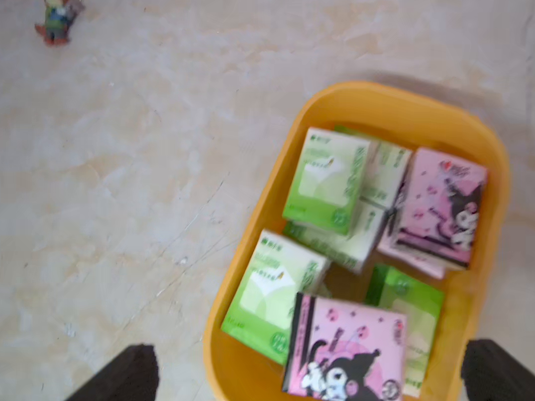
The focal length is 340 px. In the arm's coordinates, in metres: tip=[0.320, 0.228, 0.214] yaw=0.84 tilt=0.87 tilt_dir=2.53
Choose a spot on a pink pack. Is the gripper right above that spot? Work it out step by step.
Pink pack: at (347, 342)
Spot straight below the gripper: (335, 348)
Offset right in the picture ≈ 0.009 m
Offset up in the picture ≈ 0.004 m
Picture right, in the arm's axes = (cos(yaw), sin(yaw)) = (cos(0.84), sin(0.84)) = (0.667, 0.745)
Picture up, in the arm's axes = (-sin(yaw), cos(yaw)) = (-0.745, 0.667)
Move = offset right * picture right + offset up * picture up = 0.009 * (0.667, 0.745) + 0.004 * (-0.745, 0.667) = (0.003, 0.009) m
Goal = tip + move = (0.320, 0.228) + (0.003, 0.009) = (0.323, 0.237) m
Length of the move = sqrt(0.003^2 + 0.009^2) = 0.009 m
Lined up (within 0.02 m)? 0.009 < 0.02, so yes
